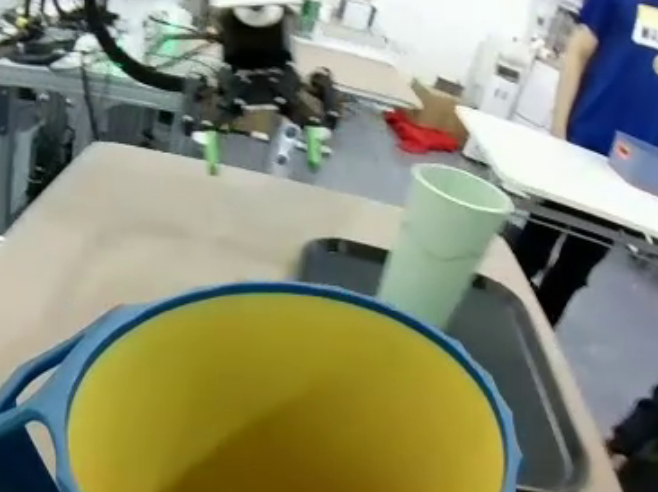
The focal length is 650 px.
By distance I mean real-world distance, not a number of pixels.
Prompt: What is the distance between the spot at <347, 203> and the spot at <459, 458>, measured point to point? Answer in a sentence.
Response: The spot at <347, 203> and the spot at <459, 458> are 761 mm apart.

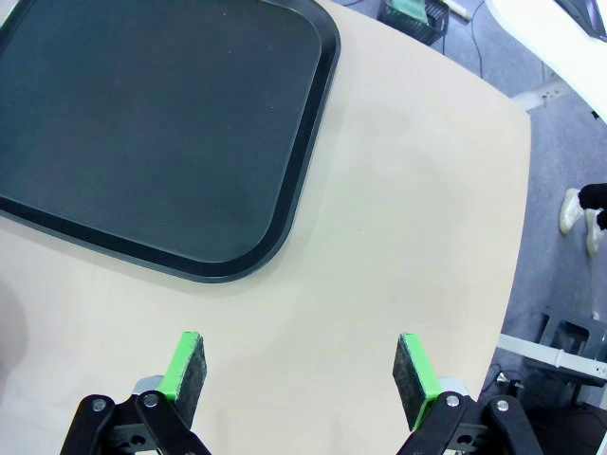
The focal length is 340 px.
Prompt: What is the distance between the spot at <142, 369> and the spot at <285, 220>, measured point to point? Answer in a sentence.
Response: The spot at <142, 369> and the spot at <285, 220> are 165 mm apart.

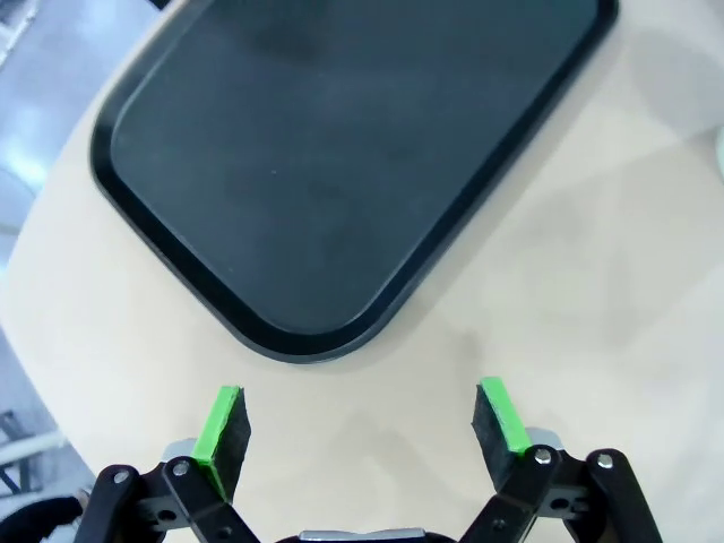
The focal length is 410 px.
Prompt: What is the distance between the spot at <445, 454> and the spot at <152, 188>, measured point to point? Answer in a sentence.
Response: The spot at <445, 454> and the spot at <152, 188> are 242 mm apart.

